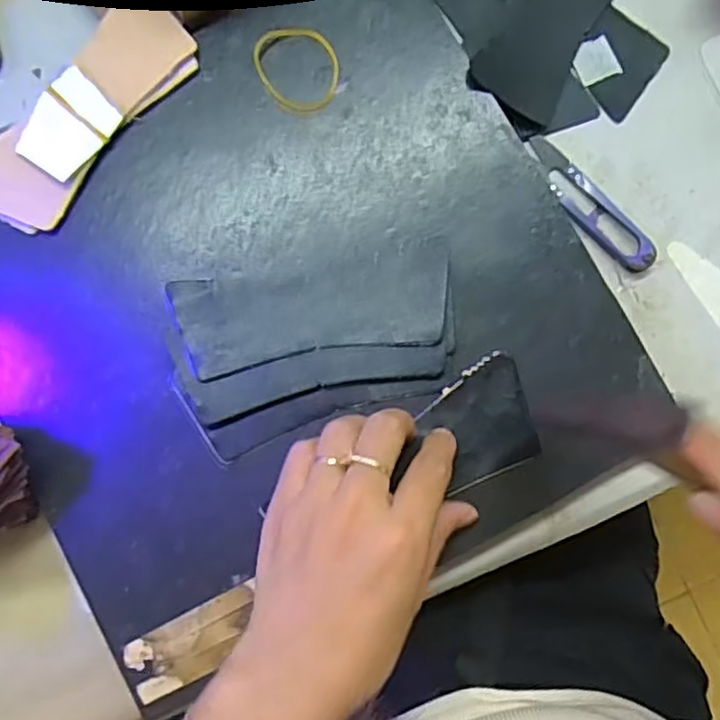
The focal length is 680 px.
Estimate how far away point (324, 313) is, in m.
0.34
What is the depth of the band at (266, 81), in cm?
35.9
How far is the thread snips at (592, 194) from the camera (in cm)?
37.4
